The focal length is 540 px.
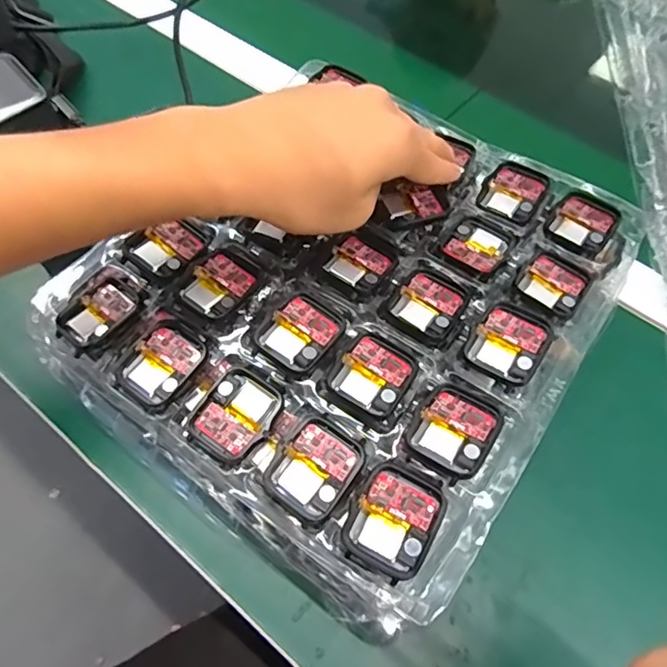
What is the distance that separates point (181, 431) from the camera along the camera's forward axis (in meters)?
0.271

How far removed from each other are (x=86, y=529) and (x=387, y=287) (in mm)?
843

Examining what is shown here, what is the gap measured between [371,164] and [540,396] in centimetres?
14.5

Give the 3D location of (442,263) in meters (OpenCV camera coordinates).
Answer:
(0.064, -0.041, 0.315)

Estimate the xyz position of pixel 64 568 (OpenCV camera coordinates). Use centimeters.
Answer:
(-44.6, 39.0, 89.2)

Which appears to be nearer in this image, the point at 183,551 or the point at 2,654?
the point at 183,551

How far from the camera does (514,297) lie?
299 mm

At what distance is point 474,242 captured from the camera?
327mm

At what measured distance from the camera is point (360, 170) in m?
0.266

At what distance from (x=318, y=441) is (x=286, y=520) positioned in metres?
0.039

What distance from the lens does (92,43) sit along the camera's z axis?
0.465m

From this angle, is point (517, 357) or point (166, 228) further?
point (166, 228)

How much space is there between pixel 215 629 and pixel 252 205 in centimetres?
28.3

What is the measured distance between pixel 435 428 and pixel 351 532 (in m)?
0.063

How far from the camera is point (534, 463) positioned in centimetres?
31.0

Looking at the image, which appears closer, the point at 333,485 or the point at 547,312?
the point at 333,485

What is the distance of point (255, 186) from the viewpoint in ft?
0.827

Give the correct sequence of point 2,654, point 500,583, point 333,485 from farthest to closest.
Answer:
point 2,654 → point 500,583 → point 333,485

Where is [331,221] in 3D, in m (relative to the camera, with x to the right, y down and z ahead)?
(-0.001, -0.058, 0.281)

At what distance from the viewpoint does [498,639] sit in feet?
0.875

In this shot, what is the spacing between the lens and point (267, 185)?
0.254 m

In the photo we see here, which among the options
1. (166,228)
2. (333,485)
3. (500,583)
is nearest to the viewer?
(333,485)

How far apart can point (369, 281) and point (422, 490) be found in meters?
0.119
